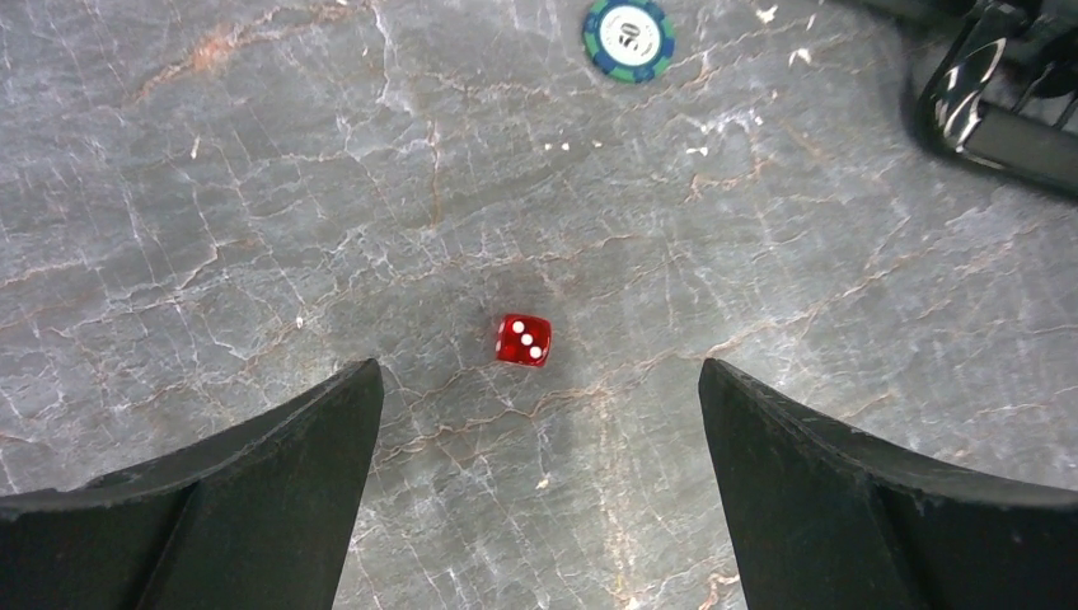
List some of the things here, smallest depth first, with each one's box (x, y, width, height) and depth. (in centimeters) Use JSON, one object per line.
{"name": "red die", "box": [496, 314, 56, 53], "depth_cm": 19.3}
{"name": "green poker chip", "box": [583, 0, 92, 83], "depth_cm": 23.1}

